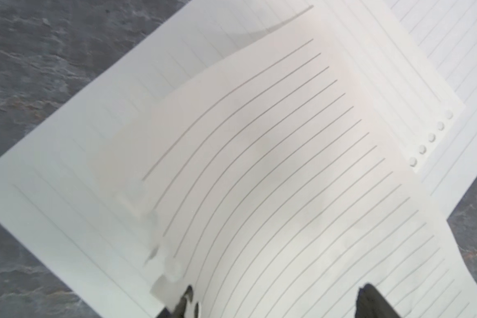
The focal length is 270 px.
L/R offset to the pages at [293, 208] from the tips in mm? Use a full sentence.

Laterally, the pages at [293, 208] lie away from the gripper tips by 7 millimetres right.

How deep is the pages at [293, 208] relative to the fingertips, in the gripper's pointing direction in mm? Use a full sentence.

The forward distance from the fingertips along the gripper's axis to the pages at [293, 208] is 46 millimetres.

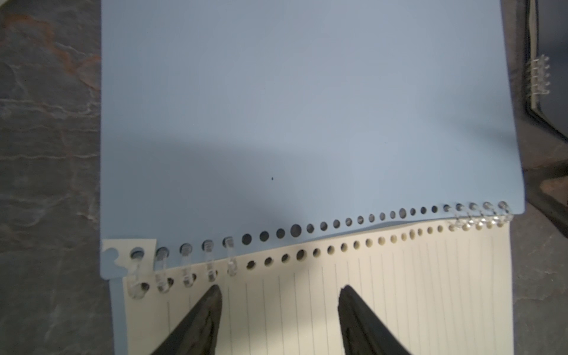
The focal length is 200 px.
L/R offset to the cream scrap at [122, 245] from the tips in mm? Use a full sentence.

Laterally, the cream scrap at [122, 245] lies away from the gripper tips by 72 millimetres left.

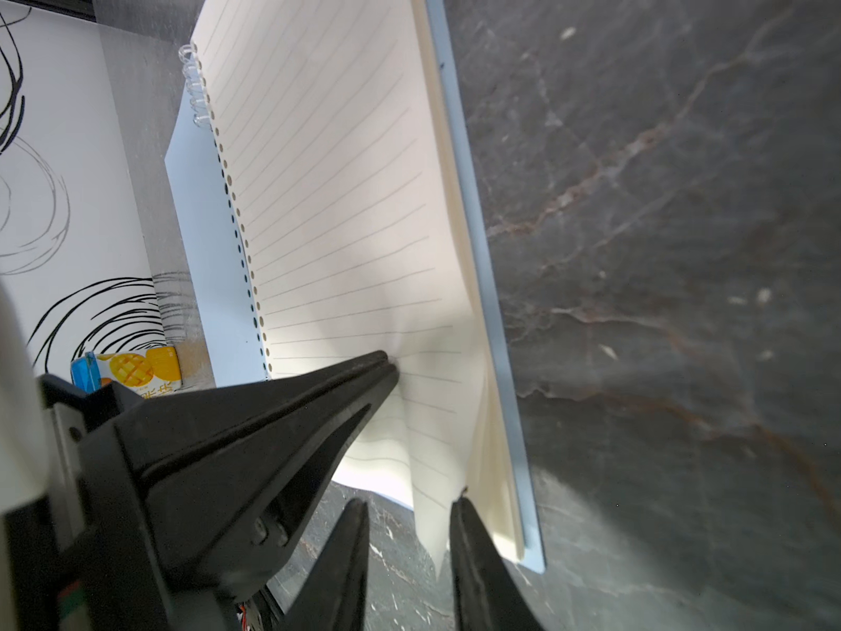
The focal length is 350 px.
L/R offset to the page at [340, 219] from the tips in mm? Use a full sentence.

Laterally, the page at [340, 219] lies away from the gripper tips by 29 millimetres left.

